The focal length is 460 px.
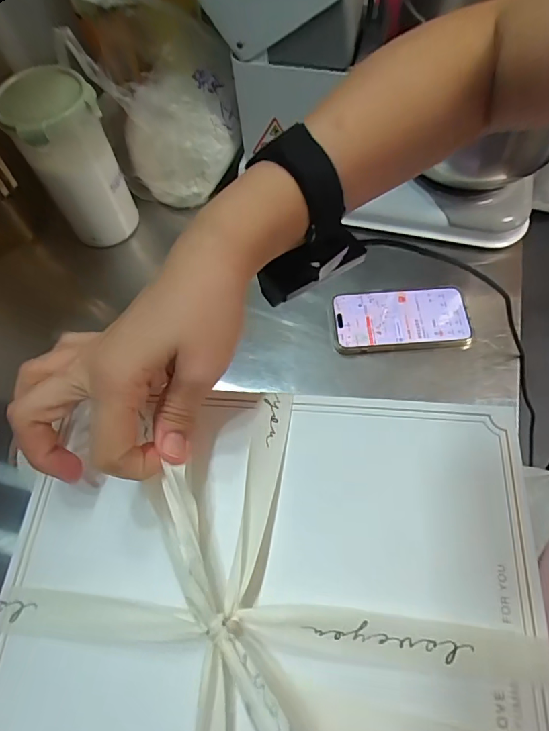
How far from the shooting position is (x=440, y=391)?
52.7cm

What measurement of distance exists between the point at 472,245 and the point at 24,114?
53.7cm

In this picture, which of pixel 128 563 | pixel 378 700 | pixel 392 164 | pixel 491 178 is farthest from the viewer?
pixel 491 178

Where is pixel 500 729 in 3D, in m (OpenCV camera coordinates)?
(0.096, 0.154, 0.196)

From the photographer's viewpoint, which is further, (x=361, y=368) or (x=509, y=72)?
(x=361, y=368)

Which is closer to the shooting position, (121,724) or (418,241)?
(121,724)

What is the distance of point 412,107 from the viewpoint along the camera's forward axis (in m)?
0.24

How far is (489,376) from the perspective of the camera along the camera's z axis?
0.53m

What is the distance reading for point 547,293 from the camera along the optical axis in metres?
1.54

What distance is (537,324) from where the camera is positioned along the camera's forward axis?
5.096 feet

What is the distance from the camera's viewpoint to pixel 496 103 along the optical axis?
0.871 feet

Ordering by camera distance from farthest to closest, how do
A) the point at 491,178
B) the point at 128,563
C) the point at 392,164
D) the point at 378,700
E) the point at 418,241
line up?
1. the point at 418,241
2. the point at 491,178
3. the point at 392,164
4. the point at 128,563
5. the point at 378,700

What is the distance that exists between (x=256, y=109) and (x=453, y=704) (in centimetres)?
60.2

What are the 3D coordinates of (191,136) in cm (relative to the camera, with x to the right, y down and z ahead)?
(-10.3, -28.5, 56.2)

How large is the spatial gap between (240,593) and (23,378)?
0.15 metres

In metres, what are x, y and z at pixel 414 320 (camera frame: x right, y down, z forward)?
(0.168, -0.054, 0.546)

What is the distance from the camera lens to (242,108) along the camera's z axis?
1.865 feet

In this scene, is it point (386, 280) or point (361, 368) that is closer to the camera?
point (361, 368)

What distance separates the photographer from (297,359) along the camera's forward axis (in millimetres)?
541

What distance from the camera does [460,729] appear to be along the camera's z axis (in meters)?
0.20

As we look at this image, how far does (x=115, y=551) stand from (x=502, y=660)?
0.620 ft

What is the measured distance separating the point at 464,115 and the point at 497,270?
41.5 cm

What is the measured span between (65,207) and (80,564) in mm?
474
